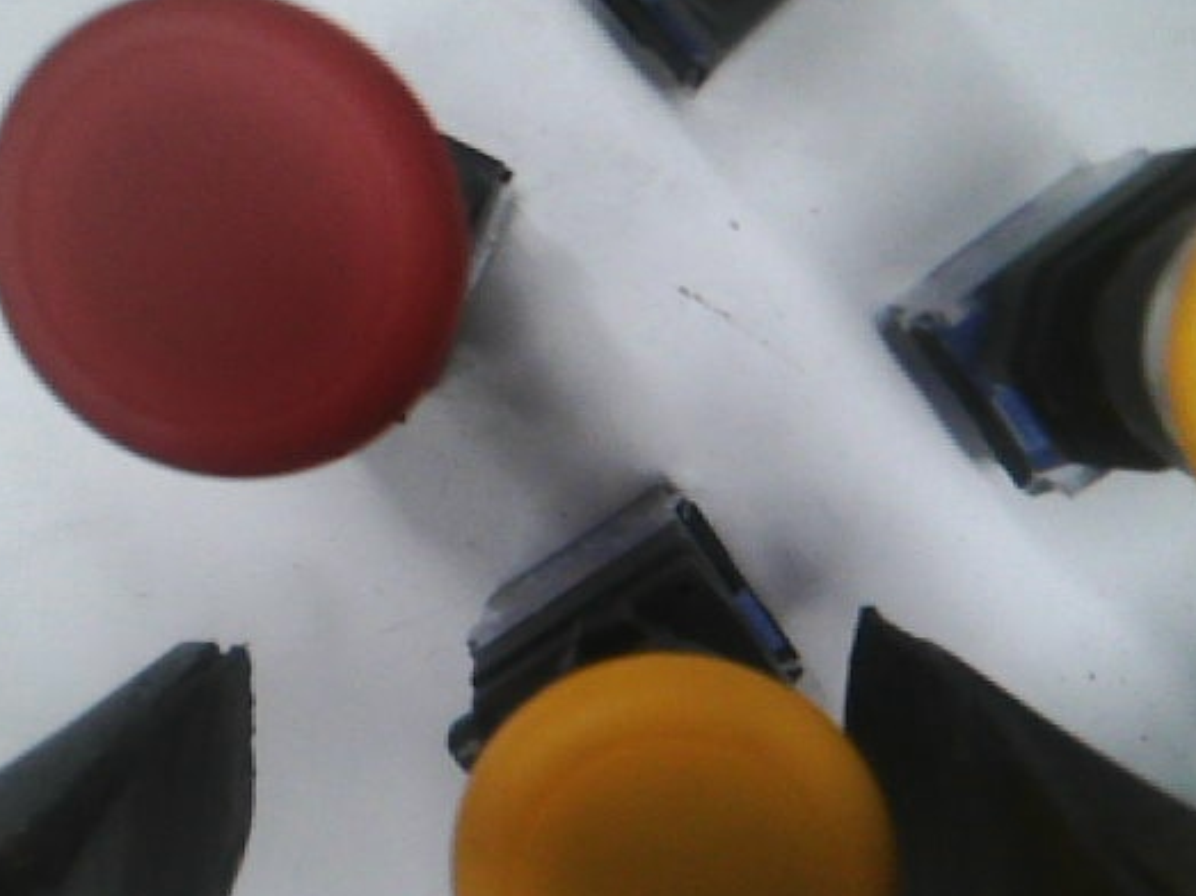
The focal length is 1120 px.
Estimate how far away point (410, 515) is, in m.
0.170
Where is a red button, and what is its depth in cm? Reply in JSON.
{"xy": [225, 220], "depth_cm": 8.8}
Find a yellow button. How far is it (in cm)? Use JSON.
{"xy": [673, 865], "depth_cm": 9.5}
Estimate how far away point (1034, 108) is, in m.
0.159
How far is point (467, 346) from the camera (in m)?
0.166
